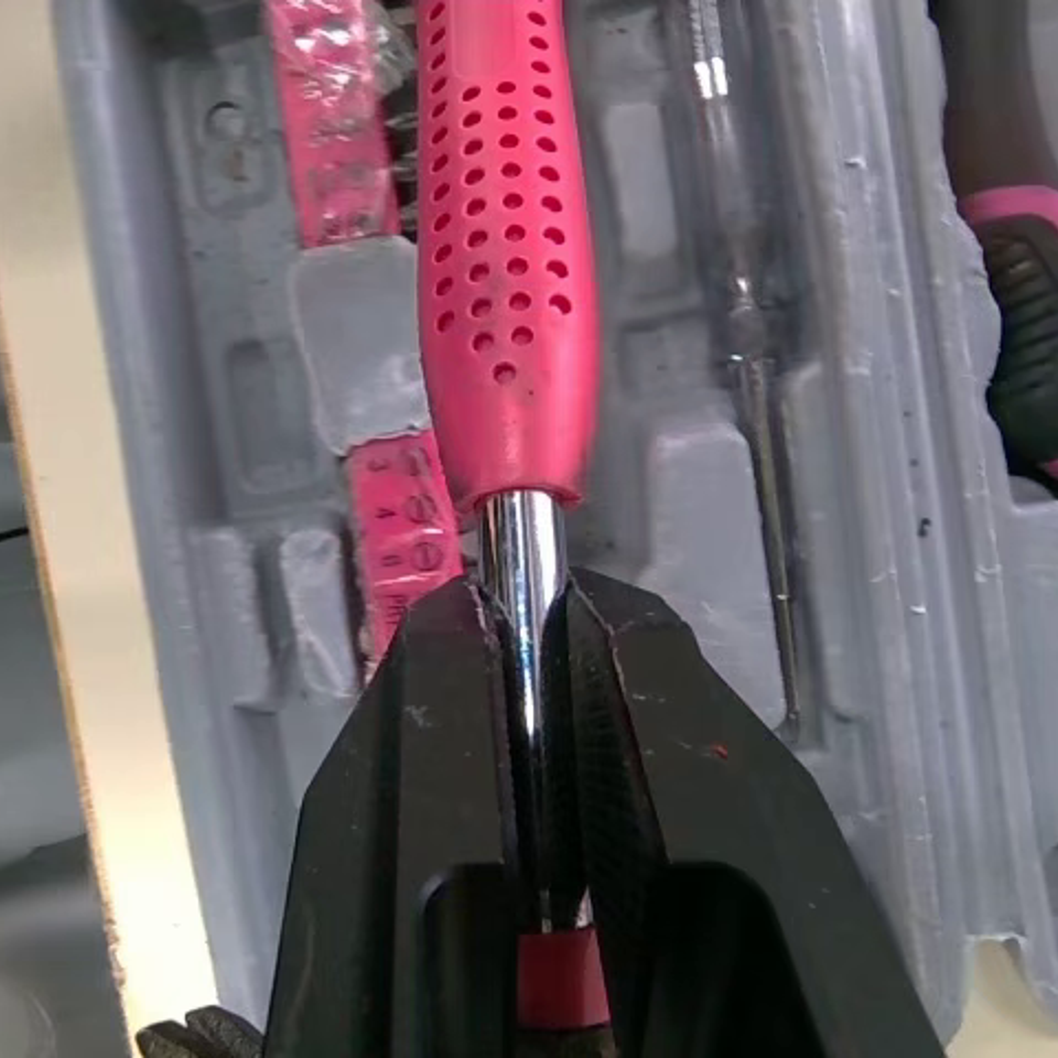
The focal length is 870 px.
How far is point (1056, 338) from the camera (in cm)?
12.4
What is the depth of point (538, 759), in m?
0.084
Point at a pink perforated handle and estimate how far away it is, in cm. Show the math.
Location: (505, 241)
Endpoints: (422, 256), (589, 245)
Apparent size = √((589 − 422)² + (256 − 245)²) = 167 px
Physical size ≈ 2.0 cm
Distance from the camera = focal length × physical size ÷ apparent size = 870 × 2.0 ÷ 167 = 10.4 cm
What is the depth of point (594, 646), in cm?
7.9
